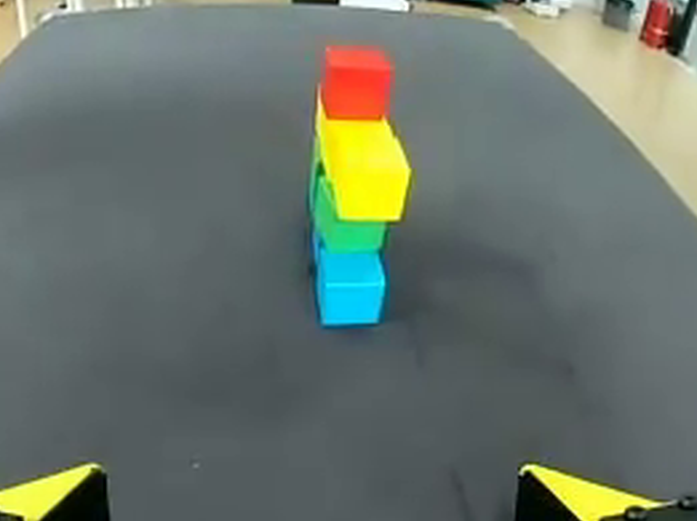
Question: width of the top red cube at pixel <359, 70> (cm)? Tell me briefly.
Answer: The top red cube at pixel <359, 70>: about 3.5cm.

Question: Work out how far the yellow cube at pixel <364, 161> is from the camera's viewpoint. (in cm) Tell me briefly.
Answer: Close to 25.2cm.

